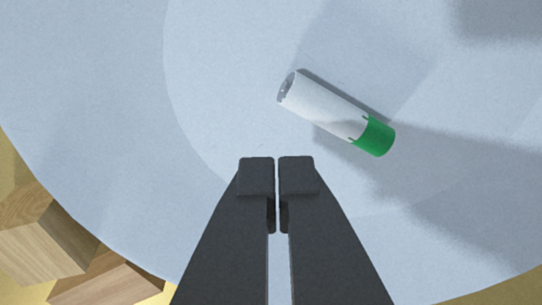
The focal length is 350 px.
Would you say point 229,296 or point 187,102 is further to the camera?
point 187,102

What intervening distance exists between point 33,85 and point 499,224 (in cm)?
21.3

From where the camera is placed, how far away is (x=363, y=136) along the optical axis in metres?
0.142

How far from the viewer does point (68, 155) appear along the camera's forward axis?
143 mm

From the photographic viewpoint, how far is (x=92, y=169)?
0.150 meters

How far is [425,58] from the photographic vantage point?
0.454 feet

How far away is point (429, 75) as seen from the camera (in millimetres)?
143

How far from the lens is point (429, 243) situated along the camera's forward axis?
0.188 metres

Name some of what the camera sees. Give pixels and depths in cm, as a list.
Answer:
- block (41, 238): 14.9 cm
- plate (205, 101): 14.8 cm
- battery (334, 114): 13.6 cm

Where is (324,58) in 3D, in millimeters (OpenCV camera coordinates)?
(21, -37, 138)

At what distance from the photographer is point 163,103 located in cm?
14.7

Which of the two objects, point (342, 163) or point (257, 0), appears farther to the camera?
point (342, 163)

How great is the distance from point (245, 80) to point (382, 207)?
0.319ft

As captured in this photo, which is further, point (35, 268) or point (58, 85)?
point (35, 268)

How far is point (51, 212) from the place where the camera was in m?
0.152

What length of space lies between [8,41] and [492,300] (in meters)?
0.297

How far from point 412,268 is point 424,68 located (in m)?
0.110

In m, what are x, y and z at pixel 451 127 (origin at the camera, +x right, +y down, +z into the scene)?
(0.080, -0.011, 0.156)
